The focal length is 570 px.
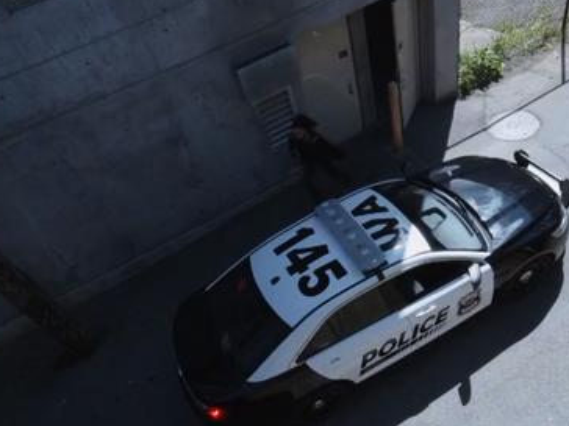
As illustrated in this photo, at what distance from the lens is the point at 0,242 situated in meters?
7.18

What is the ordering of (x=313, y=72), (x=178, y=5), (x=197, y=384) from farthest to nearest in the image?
1. (x=313, y=72)
2. (x=178, y=5)
3. (x=197, y=384)

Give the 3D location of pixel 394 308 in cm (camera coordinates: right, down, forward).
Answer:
(111, 96, 555)

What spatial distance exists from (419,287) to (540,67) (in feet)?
20.7

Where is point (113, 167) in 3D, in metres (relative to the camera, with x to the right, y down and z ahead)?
(-2.15, -0.55, 7.38)

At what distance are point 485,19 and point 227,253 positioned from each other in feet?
24.9

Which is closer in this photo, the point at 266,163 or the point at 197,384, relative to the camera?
the point at 197,384

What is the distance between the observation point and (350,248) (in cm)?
562

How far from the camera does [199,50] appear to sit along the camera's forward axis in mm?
7149

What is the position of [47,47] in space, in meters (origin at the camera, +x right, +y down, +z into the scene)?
(-2.51, -1.75, 6.33)

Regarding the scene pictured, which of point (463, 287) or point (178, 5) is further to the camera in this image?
point (178, 5)

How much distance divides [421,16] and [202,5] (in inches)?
147

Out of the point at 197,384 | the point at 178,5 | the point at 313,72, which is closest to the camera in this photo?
the point at 197,384

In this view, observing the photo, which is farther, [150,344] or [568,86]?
[568,86]

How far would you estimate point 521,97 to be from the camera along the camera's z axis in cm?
949

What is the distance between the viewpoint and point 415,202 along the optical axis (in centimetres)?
633

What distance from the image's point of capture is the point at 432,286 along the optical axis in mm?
5696

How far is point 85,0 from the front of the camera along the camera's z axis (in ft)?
20.6

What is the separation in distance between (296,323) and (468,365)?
2.16 m

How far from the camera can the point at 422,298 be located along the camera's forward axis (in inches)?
222

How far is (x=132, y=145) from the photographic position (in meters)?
7.34

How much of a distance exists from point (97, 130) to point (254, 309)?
3.06 metres

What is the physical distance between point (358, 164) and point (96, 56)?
14.1 ft
